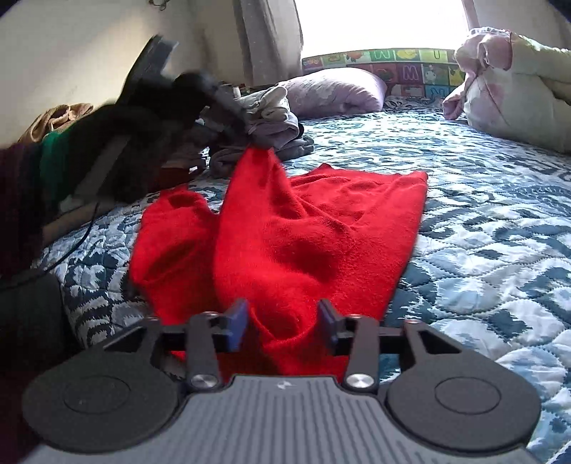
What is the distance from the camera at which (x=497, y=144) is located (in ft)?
1.70

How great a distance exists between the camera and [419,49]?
115.7 cm

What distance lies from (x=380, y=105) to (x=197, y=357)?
1.39 m

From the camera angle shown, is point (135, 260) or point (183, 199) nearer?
point (135, 260)

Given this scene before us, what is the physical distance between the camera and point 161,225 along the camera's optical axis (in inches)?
14.00

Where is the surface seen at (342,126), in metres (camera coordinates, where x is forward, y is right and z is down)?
(0.930, 0.225, -0.435)

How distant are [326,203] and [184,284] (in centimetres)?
18.8

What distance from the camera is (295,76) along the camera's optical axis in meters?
1.65

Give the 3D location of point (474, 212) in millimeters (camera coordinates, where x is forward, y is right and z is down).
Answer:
(261, 234, -34)

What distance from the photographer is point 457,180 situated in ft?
1.15

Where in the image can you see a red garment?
(314, 228)

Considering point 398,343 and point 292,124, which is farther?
point 292,124

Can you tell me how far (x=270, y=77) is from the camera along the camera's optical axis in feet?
5.61

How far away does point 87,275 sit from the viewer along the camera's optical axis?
0.30 m

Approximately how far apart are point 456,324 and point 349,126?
3.023 ft

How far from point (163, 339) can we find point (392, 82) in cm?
188.0

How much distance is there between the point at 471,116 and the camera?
73.2 centimetres

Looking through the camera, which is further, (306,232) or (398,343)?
(306,232)
